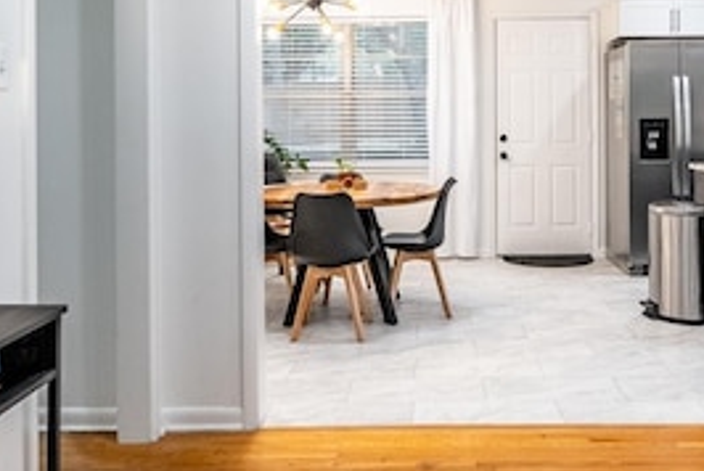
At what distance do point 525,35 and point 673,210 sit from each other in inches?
105

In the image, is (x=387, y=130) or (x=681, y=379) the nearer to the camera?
(x=681, y=379)

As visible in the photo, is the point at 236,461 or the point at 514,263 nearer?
the point at 236,461

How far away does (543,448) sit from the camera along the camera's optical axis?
121 inches

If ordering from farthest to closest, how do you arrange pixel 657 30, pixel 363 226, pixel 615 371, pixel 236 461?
1. pixel 657 30
2. pixel 363 226
3. pixel 615 371
4. pixel 236 461

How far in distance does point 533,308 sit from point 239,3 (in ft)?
9.40

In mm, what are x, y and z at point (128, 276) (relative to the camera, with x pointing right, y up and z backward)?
(-838, -138, -3322)

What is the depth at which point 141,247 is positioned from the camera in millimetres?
3288

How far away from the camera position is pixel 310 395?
3.78 m

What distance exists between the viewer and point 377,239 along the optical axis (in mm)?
4761

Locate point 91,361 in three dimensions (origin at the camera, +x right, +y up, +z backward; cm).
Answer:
(-102, -48, -355)

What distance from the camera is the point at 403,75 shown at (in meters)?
7.04

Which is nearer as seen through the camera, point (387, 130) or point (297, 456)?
point (297, 456)

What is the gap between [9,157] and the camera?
2.25m

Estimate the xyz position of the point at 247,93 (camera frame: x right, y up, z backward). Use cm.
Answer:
(-40, 58, -328)

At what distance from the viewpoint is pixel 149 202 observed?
3266 millimetres

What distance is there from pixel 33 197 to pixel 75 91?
1137 millimetres

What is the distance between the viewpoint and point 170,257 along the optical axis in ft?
11.1

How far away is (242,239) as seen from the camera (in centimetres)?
337

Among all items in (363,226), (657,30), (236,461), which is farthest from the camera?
(657,30)

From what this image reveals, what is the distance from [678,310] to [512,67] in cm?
290

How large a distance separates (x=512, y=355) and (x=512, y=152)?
301 cm

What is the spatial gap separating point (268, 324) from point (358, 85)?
9.24ft
